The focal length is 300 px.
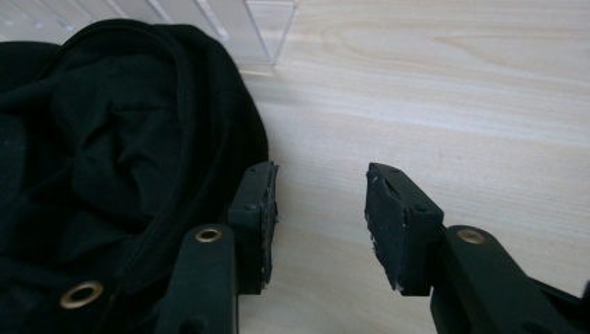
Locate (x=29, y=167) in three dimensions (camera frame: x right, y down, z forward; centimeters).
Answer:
(-16.2, 0.0, 18.4)

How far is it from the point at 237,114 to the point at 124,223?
0.091m

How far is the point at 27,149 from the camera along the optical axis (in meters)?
0.187

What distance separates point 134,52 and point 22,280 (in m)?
0.132

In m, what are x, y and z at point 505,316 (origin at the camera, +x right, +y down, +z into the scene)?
(0.034, 0.024, 0.048)

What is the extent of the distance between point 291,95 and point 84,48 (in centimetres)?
14.1

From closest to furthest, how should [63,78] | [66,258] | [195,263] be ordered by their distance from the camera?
[195,263]
[66,258]
[63,78]

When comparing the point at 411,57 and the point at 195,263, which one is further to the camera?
the point at 411,57

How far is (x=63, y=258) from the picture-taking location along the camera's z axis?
0.149 metres

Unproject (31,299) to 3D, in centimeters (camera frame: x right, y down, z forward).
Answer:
(-12.6, 6.3, 14.4)

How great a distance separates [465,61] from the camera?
0.202 metres

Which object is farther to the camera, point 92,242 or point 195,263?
point 92,242

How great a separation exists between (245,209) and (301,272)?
0.120 metres

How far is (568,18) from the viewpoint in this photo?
197 mm

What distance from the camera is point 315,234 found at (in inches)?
7.30

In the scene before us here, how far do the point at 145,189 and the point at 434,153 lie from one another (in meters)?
0.166

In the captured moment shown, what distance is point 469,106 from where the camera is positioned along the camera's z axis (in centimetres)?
19.1

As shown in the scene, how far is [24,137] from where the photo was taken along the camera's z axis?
7.46 inches

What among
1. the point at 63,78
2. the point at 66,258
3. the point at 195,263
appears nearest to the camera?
the point at 195,263

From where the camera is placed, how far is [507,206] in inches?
6.60

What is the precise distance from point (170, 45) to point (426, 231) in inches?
5.94

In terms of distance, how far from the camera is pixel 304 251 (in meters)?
0.183

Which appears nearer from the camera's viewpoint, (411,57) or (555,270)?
(555,270)
